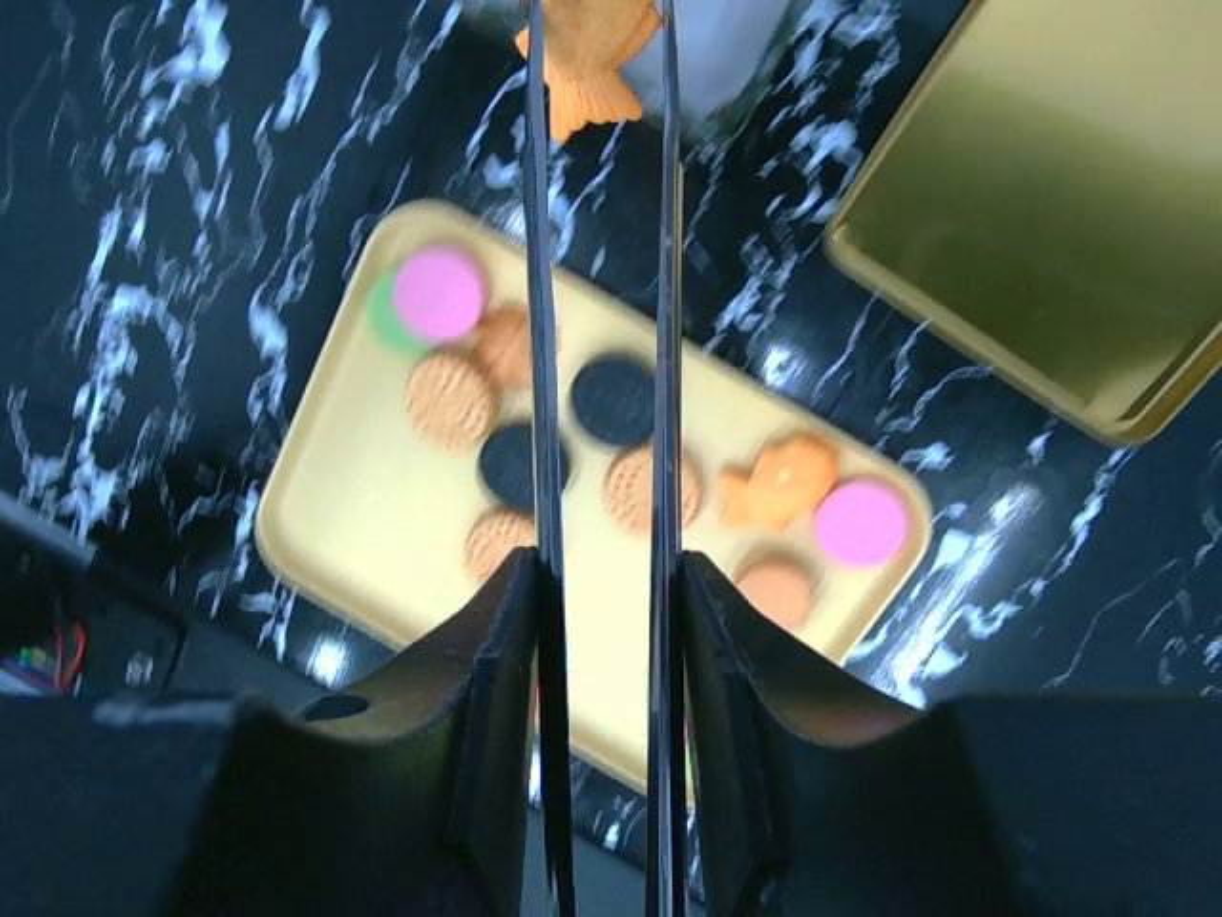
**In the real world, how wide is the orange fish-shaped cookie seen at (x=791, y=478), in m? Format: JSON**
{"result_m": 0.035}

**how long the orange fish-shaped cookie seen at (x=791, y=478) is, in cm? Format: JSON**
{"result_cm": 6.2}

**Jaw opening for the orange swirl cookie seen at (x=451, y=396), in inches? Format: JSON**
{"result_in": 1.8}

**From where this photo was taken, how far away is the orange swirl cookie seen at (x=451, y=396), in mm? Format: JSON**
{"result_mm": 369}

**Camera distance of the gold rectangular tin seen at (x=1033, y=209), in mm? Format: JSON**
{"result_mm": 324}

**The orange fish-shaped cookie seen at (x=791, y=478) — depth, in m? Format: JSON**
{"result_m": 0.352}

